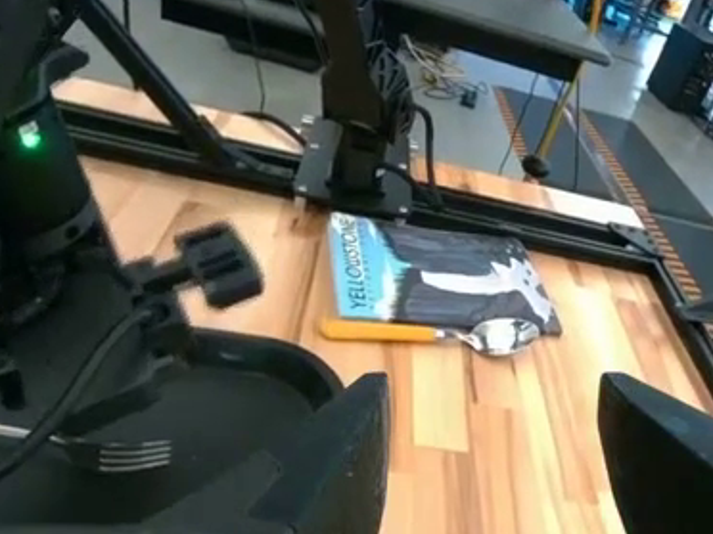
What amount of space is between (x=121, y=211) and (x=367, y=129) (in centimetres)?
24.8

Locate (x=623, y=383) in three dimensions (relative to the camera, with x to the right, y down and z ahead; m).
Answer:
(0.045, 0.019, 0.098)

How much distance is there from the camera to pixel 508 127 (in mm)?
3447

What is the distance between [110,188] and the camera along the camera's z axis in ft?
2.105

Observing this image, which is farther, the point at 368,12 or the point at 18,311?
the point at 368,12

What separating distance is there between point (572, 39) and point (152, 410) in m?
0.932

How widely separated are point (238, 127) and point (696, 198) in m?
3.224

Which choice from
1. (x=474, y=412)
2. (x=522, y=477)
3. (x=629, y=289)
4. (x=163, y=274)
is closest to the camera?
(x=163, y=274)

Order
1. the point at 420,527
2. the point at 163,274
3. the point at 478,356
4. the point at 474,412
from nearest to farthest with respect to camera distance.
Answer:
the point at 163,274, the point at 420,527, the point at 474,412, the point at 478,356

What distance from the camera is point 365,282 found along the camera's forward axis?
59.0cm

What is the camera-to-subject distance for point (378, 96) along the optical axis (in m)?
0.597

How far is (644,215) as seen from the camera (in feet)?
9.601

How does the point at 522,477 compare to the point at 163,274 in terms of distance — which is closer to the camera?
the point at 163,274

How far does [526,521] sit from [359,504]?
38.2 centimetres

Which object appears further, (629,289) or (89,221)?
(629,289)

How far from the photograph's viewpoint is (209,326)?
0.512 meters

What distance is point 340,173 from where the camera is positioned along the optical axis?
687 millimetres

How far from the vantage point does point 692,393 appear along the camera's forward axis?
562mm

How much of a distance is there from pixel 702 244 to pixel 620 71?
266.6cm

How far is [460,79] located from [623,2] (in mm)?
2101

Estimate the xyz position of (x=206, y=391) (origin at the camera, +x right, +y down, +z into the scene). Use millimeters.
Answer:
(-104, 89, 456)

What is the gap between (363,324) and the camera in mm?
542

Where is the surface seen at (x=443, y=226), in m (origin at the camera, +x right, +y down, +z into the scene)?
(0.103, -0.047, 0.715)
